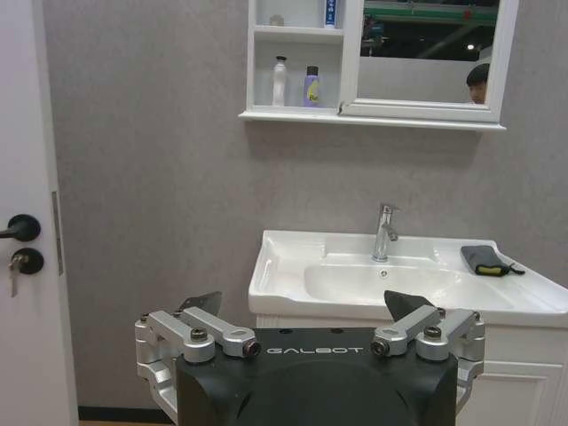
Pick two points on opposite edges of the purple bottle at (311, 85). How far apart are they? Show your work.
Actual size ≈ 12.0 cm
Endpoints: (311, 66), (311, 106)
Size in pixels = 106 - 66 = 40 px
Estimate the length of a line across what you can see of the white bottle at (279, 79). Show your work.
Actual size ≈ 14.9 cm
Endpoints: (279, 106), (280, 56)
Size in pixels = sqrt((280 - 279)^2 + (106 - 56)^2) = 50 px
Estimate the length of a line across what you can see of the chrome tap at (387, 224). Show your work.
Actual size ≈ 19.1 cm
Endpoints: (382, 261), (391, 205)
Size in pixels = sqrt((391 - 382)^2 + (261 - 205)^2) = 57 px
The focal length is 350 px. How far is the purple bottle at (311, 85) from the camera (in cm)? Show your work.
Distance = focal length * actual size / size in pixels = 350 * 12.0 / 40 = 105.0 cm
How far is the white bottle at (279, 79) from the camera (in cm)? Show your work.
Distance = focal length * actual size / size in pixels = 350 * 14.9 / 50 = 104.3 cm
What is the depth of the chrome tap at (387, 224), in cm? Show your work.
Distance = focal length * actual size / size in pixels = 350 * 19.1 / 57 = 117.3 cm
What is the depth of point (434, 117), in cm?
101.6
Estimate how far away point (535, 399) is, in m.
0.806
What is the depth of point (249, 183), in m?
1.175
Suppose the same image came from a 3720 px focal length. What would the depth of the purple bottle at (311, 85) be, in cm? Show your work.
Distance = focal length * actual size / size in pixels = 3720 * 12.0 / 40 = 1116.0 cm
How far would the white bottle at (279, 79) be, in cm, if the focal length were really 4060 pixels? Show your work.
Distance = focal length * actual size / size in pixels = 4060 * 14.9 / 50 = 1209.9 cm
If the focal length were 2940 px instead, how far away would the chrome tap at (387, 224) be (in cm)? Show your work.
Distance = focal length * actual size / size in pixels = 2940 * 19.1 / 57 = 985.2 cm
